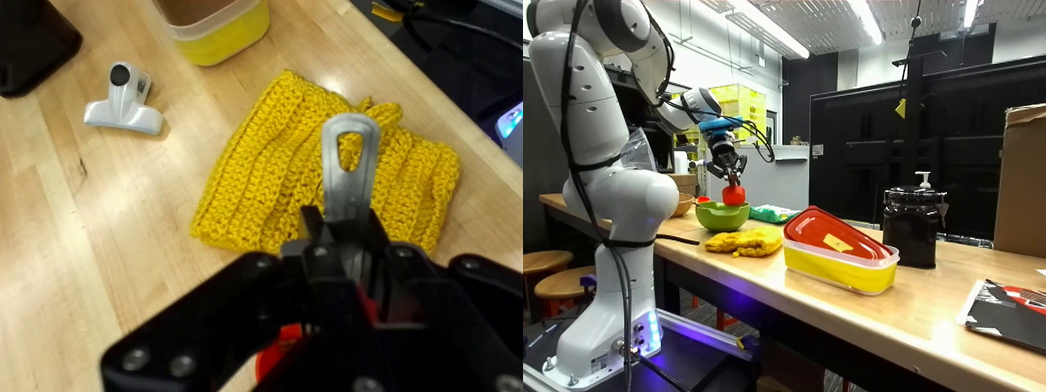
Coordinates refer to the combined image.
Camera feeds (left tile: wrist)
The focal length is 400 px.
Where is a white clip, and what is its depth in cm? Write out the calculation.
Location: (124, 103)
Edges: (122, 128), (131, 64)
Apparent size = sqrt((131 - 122)^2 + (128 - 64)^2) = 65 px
Physical size ≈ 6.5 cm
Depth = focal length * physical size / apparent size = 400 * 6.5 / 65 = 40.0 cm
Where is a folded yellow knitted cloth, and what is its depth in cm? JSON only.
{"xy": [269, 185], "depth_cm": 32.4}
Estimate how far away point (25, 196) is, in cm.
42.9
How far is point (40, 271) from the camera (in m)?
0.391
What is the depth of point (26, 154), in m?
0.450
